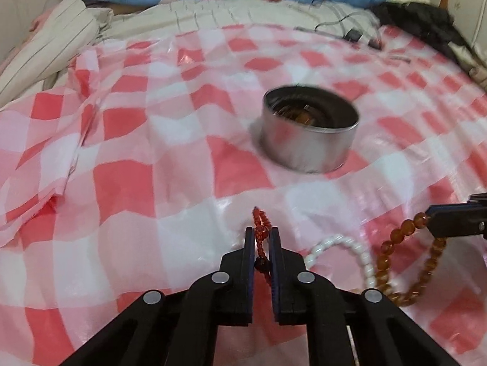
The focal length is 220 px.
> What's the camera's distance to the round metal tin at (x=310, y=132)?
~17.2 cm.
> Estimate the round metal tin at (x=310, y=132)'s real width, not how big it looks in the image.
~8.9 cm.
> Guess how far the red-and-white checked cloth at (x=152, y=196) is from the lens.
~15.0 cm.
